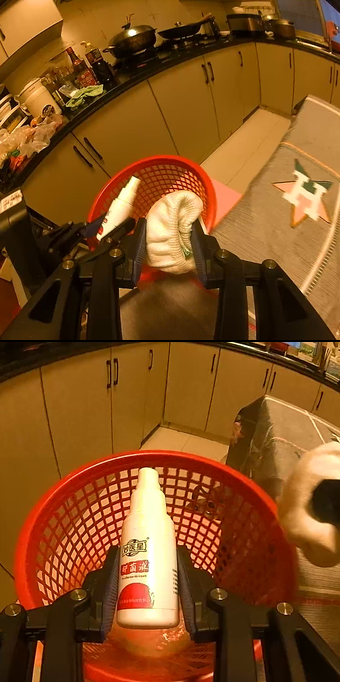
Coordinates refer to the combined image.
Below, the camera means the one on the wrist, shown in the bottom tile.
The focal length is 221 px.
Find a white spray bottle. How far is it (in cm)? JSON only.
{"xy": [147, 550], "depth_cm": 10.1}
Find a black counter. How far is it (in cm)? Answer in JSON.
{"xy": [14, 364], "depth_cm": 40.1}
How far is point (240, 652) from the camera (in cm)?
4.9
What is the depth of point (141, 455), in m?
0.216
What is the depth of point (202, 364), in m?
1.280
